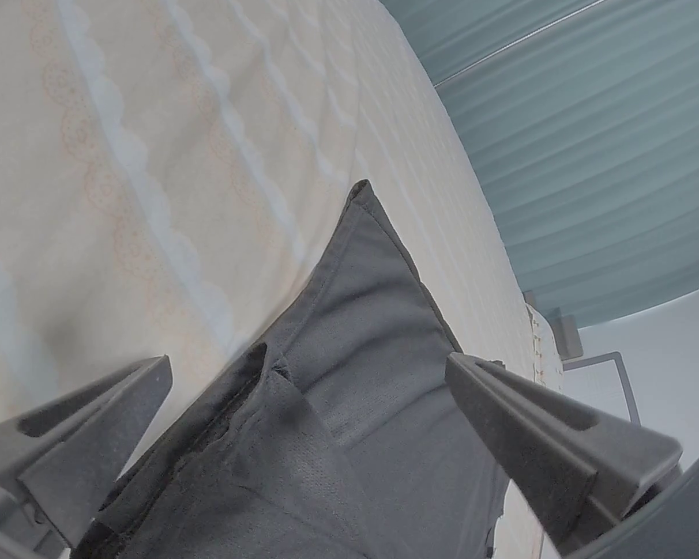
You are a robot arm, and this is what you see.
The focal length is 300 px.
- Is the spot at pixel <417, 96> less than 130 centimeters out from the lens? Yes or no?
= Yes
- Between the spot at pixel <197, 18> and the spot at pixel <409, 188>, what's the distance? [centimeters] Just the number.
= 33.0
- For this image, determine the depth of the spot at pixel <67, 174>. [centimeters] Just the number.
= 8.3
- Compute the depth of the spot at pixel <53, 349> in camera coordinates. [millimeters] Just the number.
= 76
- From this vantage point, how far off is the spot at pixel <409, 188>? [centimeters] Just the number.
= 40.6
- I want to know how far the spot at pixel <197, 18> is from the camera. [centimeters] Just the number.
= 14.5
